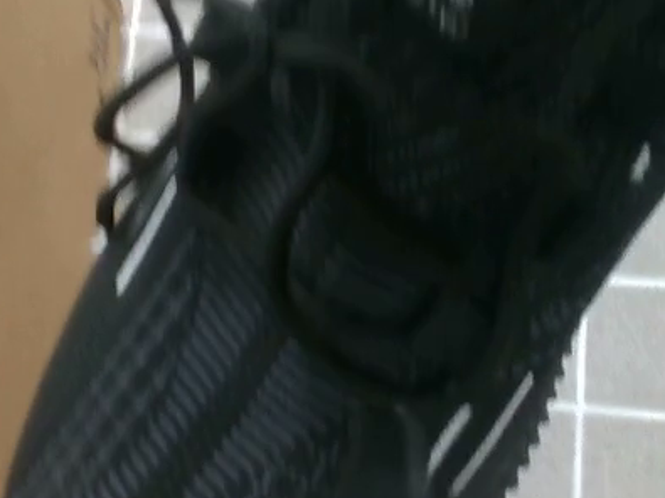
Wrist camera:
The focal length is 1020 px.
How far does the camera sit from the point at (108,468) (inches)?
7.2 in

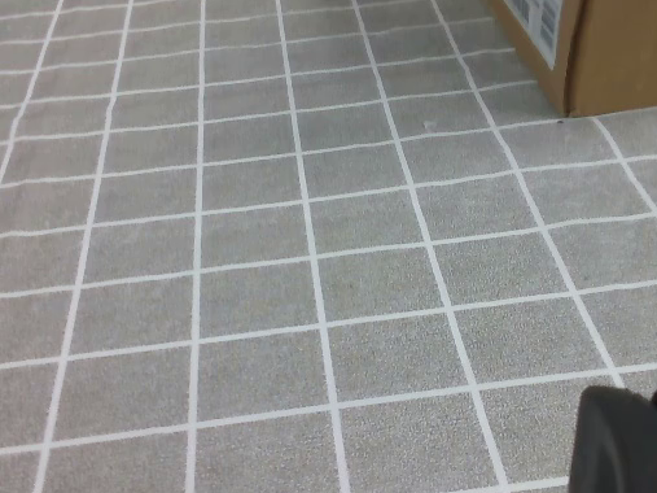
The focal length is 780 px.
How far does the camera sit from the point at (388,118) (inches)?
15.9 in

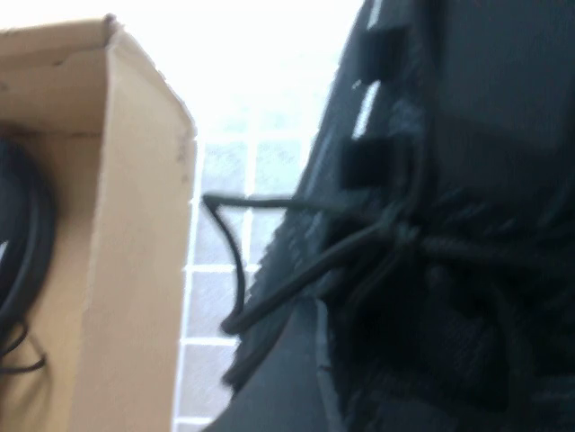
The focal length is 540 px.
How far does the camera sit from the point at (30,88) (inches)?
13.9 in

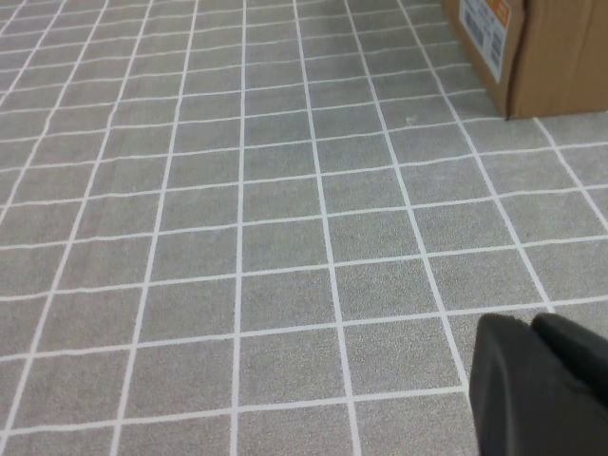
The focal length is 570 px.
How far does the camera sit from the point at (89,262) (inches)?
12.6 in

